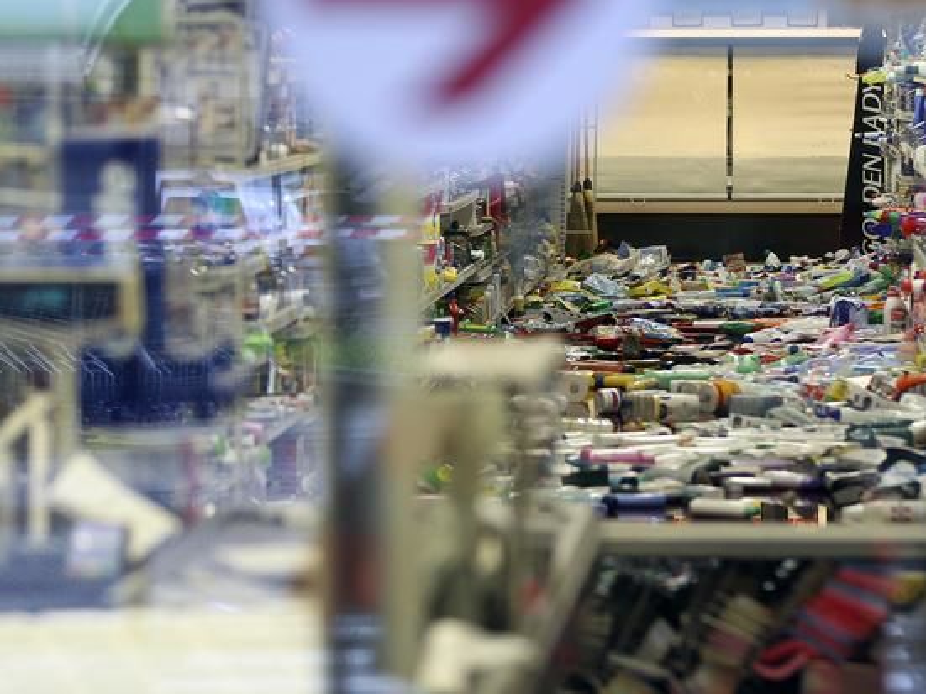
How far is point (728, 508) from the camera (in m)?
9.836
